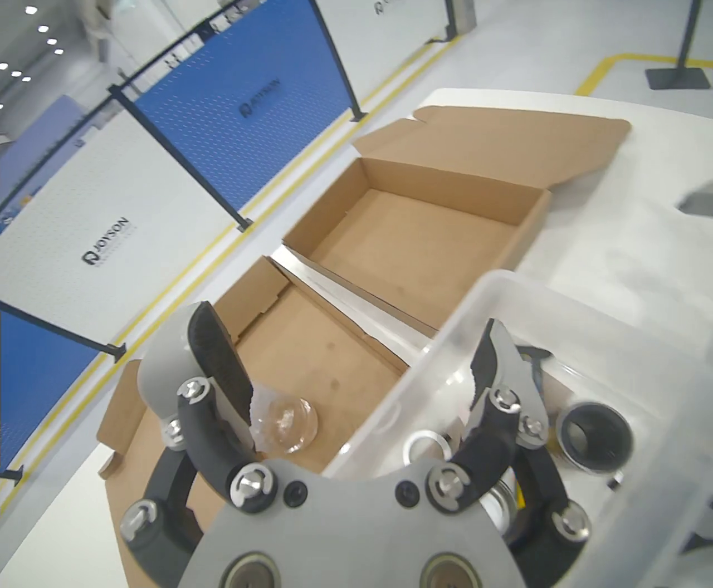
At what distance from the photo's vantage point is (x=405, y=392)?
0.23 metres

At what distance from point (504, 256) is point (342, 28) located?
273.6 centimetres

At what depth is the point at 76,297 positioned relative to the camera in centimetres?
178.4

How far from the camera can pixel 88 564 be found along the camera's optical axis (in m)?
0.36

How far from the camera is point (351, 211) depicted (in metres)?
0.51

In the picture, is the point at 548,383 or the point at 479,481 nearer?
the point at 479,481

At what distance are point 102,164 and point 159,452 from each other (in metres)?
2.06

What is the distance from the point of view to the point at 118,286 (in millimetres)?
1937

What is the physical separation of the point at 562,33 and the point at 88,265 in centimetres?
396.1

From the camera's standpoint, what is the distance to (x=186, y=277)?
86.21 inches

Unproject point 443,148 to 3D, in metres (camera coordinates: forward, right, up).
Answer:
(0.430, 0.152, 0.259)

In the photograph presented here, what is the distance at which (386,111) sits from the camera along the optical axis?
225.0cm

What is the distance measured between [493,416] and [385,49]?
3244 millimetres

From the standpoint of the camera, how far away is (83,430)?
1.87m

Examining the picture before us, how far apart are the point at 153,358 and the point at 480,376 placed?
4.90 inches

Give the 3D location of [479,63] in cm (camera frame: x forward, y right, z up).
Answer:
(205.1, 105.4, 198.5)

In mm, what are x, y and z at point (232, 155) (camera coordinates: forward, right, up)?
(2002, -911, 1153)

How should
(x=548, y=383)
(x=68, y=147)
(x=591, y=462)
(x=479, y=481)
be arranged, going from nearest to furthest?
(x=479, y=481), (x=591, y=462), (x=548, y=383), (x=68, y=147)

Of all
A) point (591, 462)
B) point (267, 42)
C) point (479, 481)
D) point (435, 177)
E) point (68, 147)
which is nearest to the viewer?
point (479, 481)

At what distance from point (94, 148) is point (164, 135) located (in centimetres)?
41.0

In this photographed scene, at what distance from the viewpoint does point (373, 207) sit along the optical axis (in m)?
0.49

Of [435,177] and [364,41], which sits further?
[364,41]

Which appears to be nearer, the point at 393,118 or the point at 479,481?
the point at 479,481
